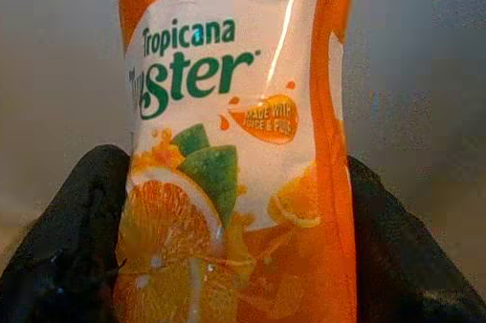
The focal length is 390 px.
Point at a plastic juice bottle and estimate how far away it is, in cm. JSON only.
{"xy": [236, 245], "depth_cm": 6.5}
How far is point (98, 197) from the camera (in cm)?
7.4
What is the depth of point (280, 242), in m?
0.064
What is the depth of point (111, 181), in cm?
8.0
